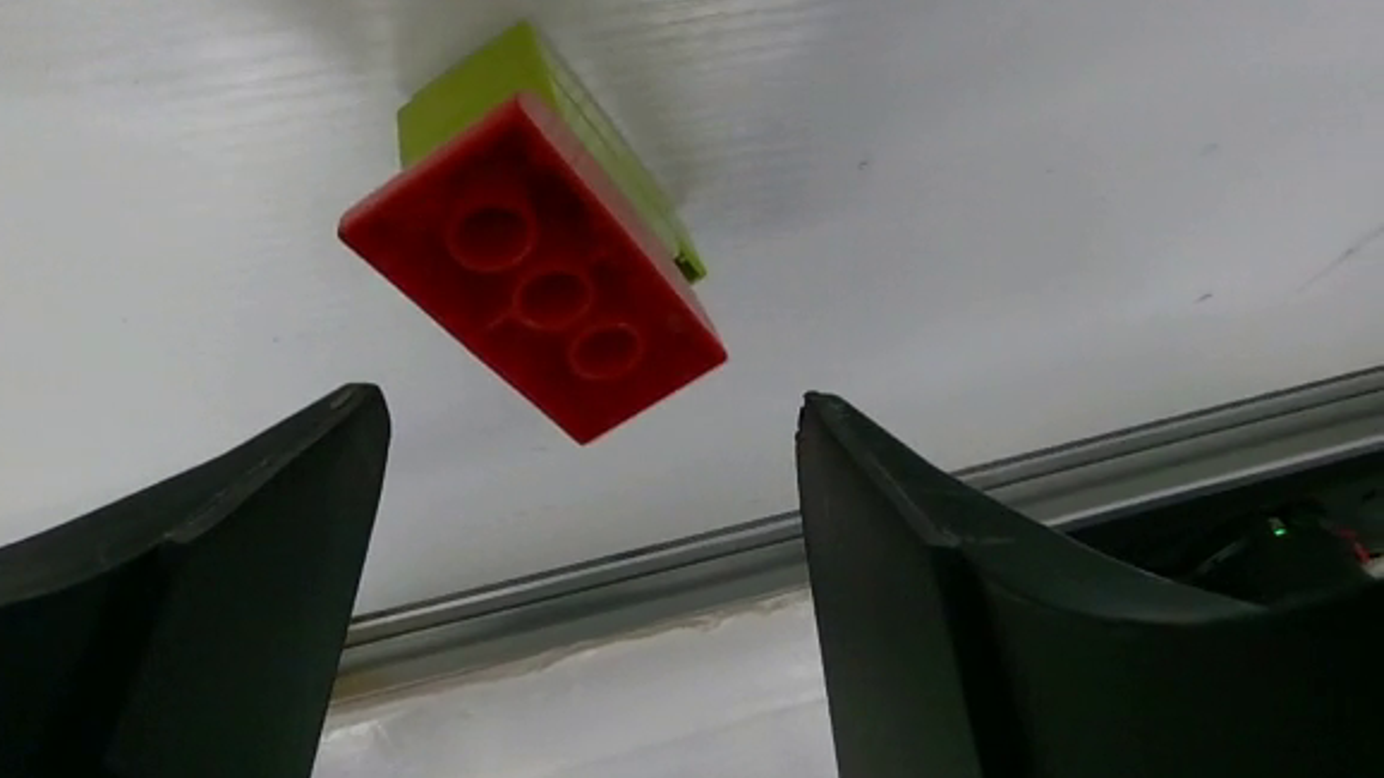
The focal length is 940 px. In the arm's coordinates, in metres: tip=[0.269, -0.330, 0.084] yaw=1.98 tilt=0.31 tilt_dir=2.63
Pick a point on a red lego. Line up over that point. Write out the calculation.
Red lego: at (508, 235)
Spot straight below the gripper: (566, 364)
Gap right in the image ≈ -0.008 m
Gap up in the image ≈ 0.027 m
Image right, in the arm's axes = (cos(yaw), sin(yaw)) = (cos(1.98), sin(1.98)) = (-0.398, 0.917)
Image up, in the arm's axes = (-sin(yaw), cos(yaw)) = (-0.917, -0.398)
Move = gap right × image right + gap up × image up = -0.008 × (-0.398, 0.917) + 0.027 × (-0.917, -0.398) = (-0.022, -0.018) m
Target = tip + move = (0.269, -0.330) + (-0.022, -0.018) = (0.247, -0.348) m
Length of the move = √((-0.022)² + (-0.018)²) = 0.028 m
Lined up already (within 0.02 m)? 0.028 ≥ 0.02, so no
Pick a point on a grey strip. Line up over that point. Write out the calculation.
Grey strip: at (1222, 448)
Spot straight below the gripper: (566, 364)
Gap right in the image ≈ 0.256 m
Gap up in the image ≈ -0.154 m
Image right, in the arm's axes = (cos(yaw), sin(yaw)) = (cos(1.98), sin(1.98)) = (-0.398, 0.917)
Image up, in the arm's axes = (-sin(yaw), cos(yaw)) = (-0.917, -0.398)
Move = gap right × image right + gap up × image up = 0.256 × (-0.398, 0.917) + (-0.154) × (-0.917, -0.398) = (0.039, 0.296) m
Target = tip + move = (0.269, -0.330) + (0.039, 0.296) = (0.308, -0.034) m
Length of the move = √(0.039² + 0.296²) = 0.299 m
Lined up already (within 0.02 m)? 0.299 ≥ 0.02, so no
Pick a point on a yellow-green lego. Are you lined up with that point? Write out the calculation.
Yellow-green lego: at (513, 65)
Spot straight below the gripper: (566, 364)
Gap right in the image ≈ 0.000 m
Gap up in the image ≈ 0.034 m
Image right, in the arm's axes = (cos(yaw), sin(yaw)) = (cos(1.98), sin(1.98)) = (-0.398, 0.917)
Image up, in the arm's axes = (-sin(yaw), cos(yaw)) = (-0.917, -0.398)
Move = gap right × image right + gap up × image up = 0.000 × (-0.398, 0.917) + 0.034 × (-0.917, -0.398) = (-0.031, -0.014) m
Target = tip + move = (0.269, -0.330) + (-0.031, -0.014) = (0.238, -0.344) m
Length of the move = √((-0.031)² + (-0.014)²) = 0.034 m
Lined up (within 0.02 m)? 0.034 ≥ 0.02, so no
